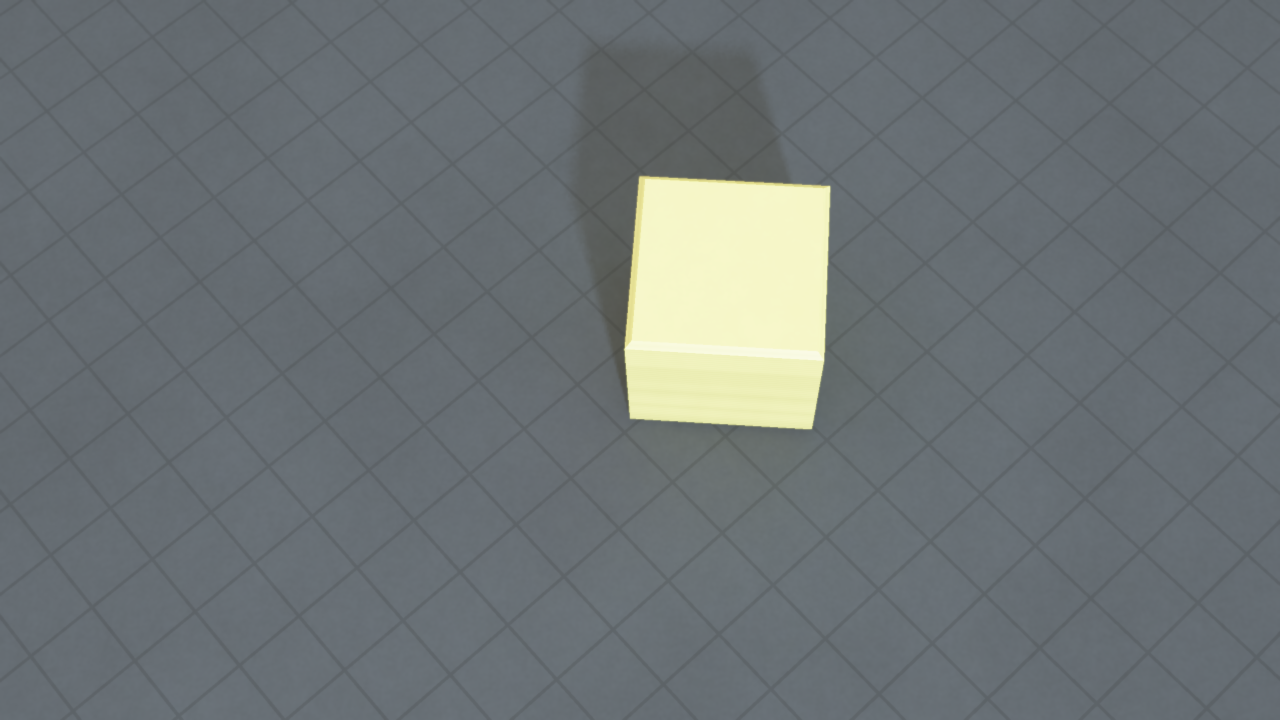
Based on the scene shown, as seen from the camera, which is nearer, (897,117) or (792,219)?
(792,219)

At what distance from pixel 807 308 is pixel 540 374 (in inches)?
1.87

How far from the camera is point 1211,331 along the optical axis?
0.863 ft

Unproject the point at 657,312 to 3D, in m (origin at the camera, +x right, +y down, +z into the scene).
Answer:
(0.002, -0.007, 0.236)

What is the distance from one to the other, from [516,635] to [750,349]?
54 mm

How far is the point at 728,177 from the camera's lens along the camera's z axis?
0.276 meters

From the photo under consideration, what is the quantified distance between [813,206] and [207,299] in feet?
0.317

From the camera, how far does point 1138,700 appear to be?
24.0cm

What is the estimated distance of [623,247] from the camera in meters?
0.271

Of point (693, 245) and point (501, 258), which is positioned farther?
point (501, 258)

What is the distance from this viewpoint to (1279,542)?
249mm

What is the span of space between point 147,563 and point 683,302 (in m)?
0.088

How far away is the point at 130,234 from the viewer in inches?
10.81

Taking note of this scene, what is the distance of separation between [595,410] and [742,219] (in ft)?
0.128

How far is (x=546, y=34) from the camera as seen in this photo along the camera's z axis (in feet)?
0.945

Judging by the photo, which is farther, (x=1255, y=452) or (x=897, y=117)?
(x=897, y=117)

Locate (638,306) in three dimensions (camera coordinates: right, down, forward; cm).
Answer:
(0.0, -0.7, 23.7)

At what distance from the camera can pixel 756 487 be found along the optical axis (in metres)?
0.255

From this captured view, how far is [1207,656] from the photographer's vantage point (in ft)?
0.796

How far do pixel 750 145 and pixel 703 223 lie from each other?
0.041 m

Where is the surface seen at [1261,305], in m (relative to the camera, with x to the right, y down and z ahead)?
(0.095, -0.008, 0.265)
